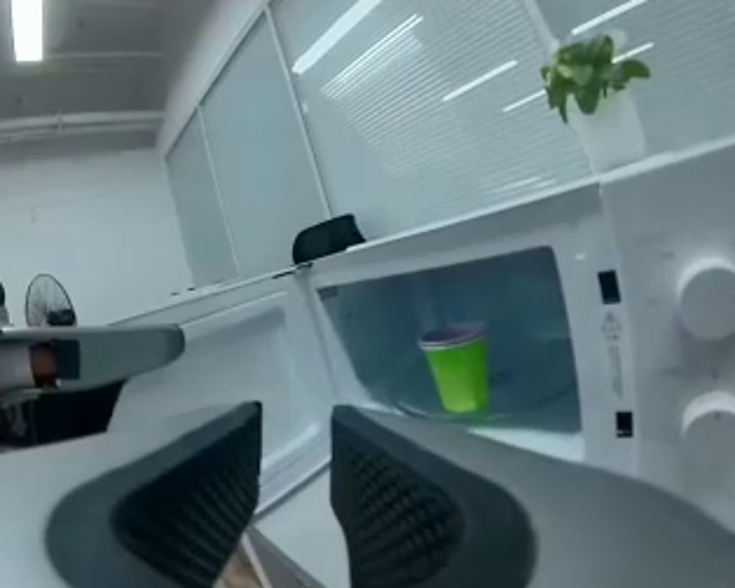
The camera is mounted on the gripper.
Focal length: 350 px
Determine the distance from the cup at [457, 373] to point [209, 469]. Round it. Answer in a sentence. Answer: That's roughly 32cm.
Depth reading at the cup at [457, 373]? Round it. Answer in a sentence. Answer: The camera is 37cm from the cup at [457, 373].
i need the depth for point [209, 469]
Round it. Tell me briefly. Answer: Depth: 8cm.
